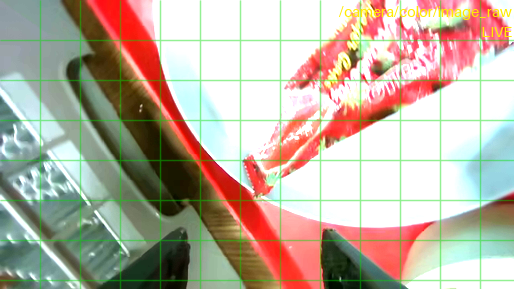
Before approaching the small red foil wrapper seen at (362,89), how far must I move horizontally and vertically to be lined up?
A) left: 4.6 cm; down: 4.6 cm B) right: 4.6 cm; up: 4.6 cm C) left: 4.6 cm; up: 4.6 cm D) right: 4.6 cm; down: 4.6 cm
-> B
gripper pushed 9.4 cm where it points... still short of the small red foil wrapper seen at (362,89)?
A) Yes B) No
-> B
